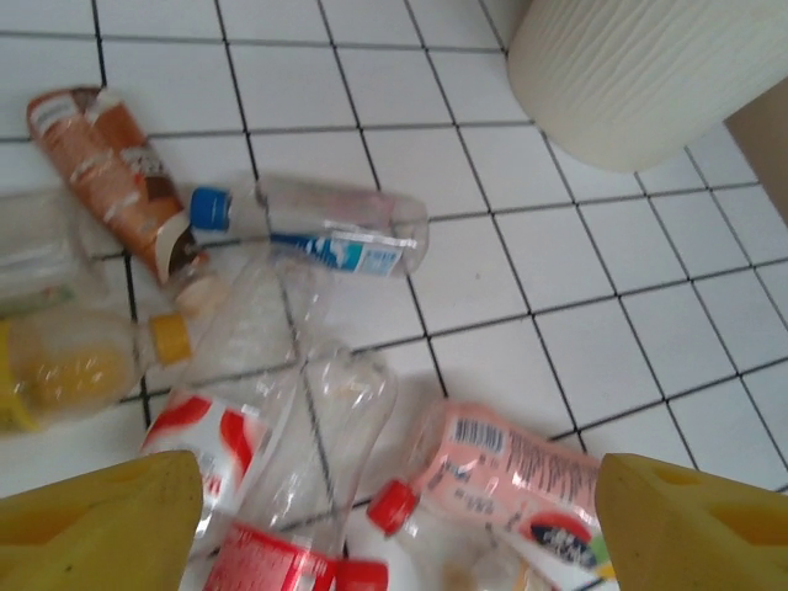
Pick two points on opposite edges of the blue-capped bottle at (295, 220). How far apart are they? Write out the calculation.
Physical size ≈ 16.3 cm
Edge pixels: (192, 204), (427, 241)
Size in pixels = √((427 - 192)² + (241 - 204)²) = 238 px
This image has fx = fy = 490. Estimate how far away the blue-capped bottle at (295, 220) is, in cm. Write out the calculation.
Distance from the camera = focal length · physical size / size in pixels = 490 · 16.3 / 238 = 33.6 cm
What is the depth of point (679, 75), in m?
0.39
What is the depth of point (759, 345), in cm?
48.1
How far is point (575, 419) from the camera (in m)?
0.39
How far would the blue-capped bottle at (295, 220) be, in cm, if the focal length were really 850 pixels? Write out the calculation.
Distance from the camera = focal length · physical size / size in pixels = 850 · 16.3 / 238 = 58.2 cm
